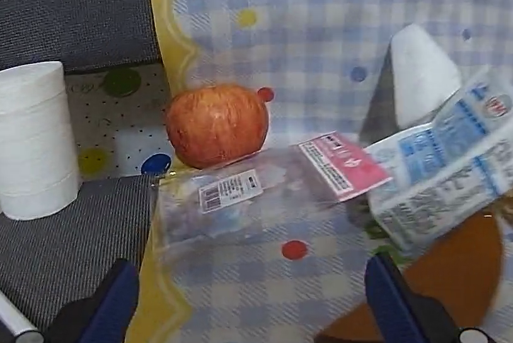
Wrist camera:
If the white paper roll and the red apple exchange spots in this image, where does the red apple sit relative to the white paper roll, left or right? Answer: left
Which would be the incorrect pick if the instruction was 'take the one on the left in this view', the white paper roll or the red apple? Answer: the red apple
